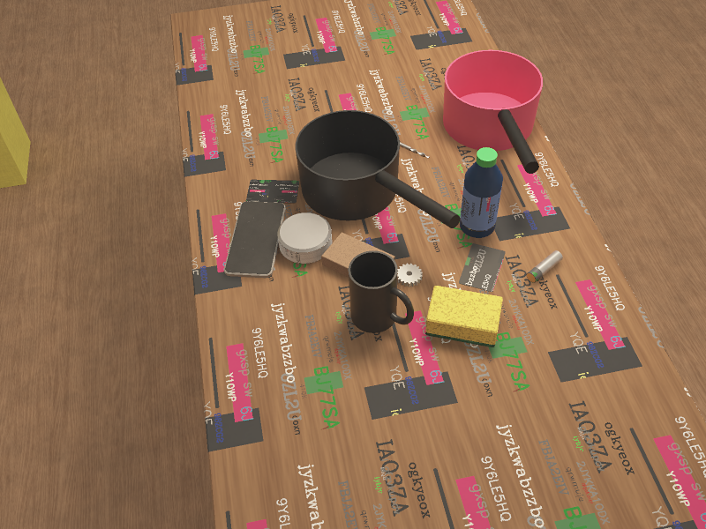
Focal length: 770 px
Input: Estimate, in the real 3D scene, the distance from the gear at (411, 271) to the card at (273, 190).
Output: 30 cm
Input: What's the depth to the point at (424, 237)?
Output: 123 cm
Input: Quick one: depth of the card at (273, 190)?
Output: 131 cm
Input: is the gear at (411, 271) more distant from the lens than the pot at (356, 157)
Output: No
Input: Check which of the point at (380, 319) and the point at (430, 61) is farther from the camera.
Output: The point at (430, 61)
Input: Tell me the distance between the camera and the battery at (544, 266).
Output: 116 cm
